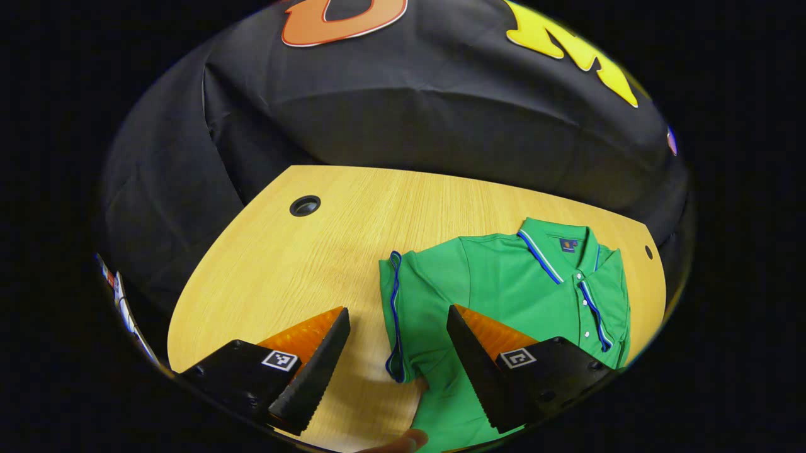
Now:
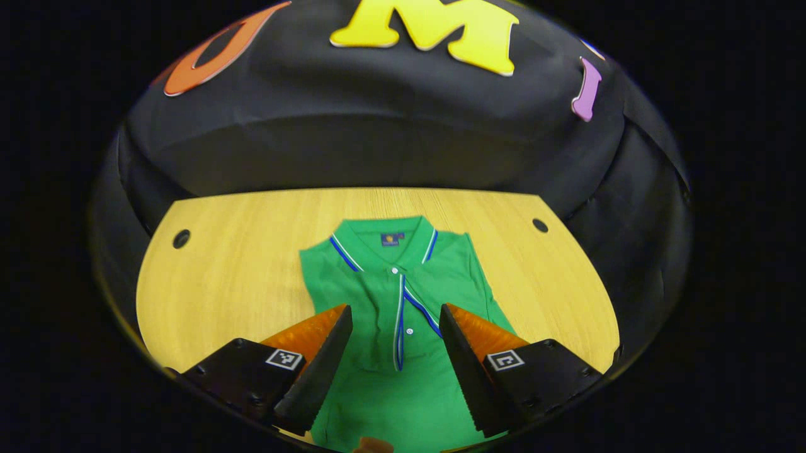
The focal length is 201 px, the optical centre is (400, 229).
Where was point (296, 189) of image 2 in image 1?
[459, 176]
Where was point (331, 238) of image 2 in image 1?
[520, 234]
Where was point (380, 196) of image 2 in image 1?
[544, 201]
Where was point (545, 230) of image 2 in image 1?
[651, 257]
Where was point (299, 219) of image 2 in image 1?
[475, 209]
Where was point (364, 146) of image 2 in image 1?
[540, 147]
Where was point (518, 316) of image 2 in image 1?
[637, 328]
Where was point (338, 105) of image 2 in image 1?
[524, 99]
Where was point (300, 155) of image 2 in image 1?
[478, 140]
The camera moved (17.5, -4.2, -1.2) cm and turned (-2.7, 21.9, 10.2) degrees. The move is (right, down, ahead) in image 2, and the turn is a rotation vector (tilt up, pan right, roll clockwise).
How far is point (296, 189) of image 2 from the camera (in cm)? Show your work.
In image 1: (459, 176)
Lens distortion: too large to triangulate
Depth by eye ≈ 39.1 cm
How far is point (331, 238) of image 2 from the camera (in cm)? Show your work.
In image 1: (520, 234)
Lens distortion: too large to triangulate
Depth by eye ≈ 31.3 cm
